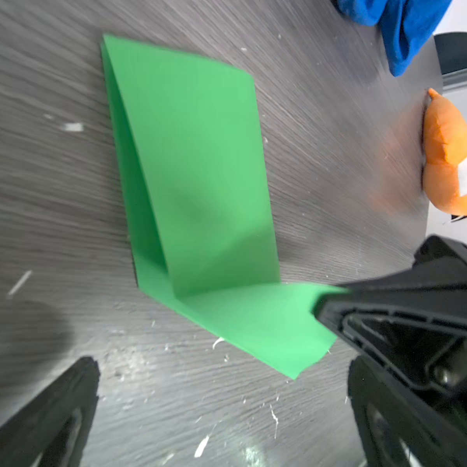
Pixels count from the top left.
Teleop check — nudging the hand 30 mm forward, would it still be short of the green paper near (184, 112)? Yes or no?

yes

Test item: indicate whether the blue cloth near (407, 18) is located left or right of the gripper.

right

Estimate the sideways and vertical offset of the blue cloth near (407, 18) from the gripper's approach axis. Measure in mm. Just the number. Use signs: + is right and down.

204, -146

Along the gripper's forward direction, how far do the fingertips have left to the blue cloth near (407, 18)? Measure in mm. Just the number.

275

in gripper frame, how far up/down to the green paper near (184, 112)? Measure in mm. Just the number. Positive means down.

-76

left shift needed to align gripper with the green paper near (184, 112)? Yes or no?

yes

